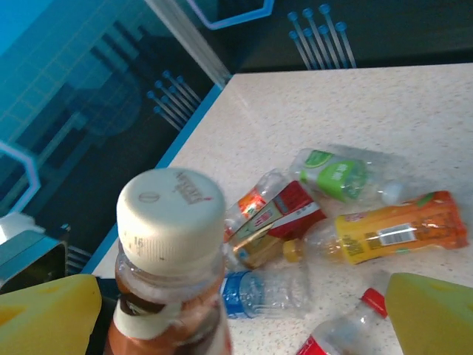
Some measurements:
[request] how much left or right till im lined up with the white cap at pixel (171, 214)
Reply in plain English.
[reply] The off-center distance of the white cap at pixel (171, 214) from the gripper centerline is 2.0 centimetres left.
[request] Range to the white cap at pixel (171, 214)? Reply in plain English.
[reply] Relative to the camera, the white cap at pixel (171, 214) sits at a depth of 8.2 centimetres.
